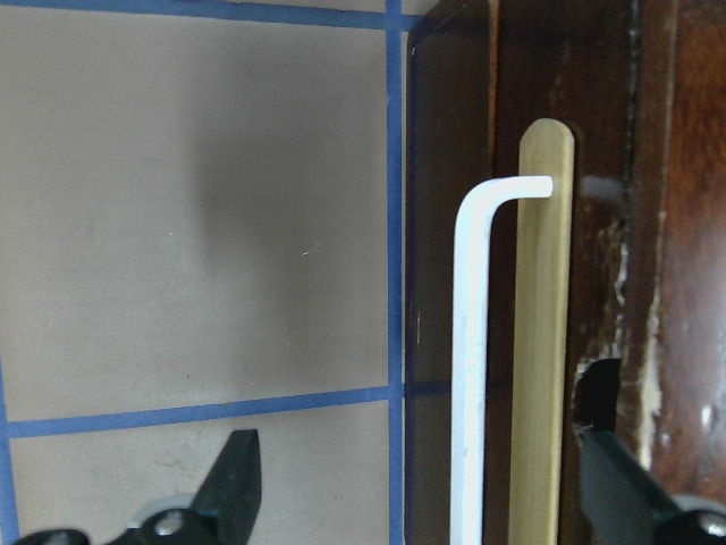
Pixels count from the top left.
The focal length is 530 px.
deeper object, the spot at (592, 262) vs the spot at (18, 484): The spot at (18, 484).
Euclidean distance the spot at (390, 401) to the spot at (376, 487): 6 centimeters.
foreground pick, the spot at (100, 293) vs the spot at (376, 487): The spot at (100, 293).
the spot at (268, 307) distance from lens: 34 centimeters.
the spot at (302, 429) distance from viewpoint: 36 centimeters.
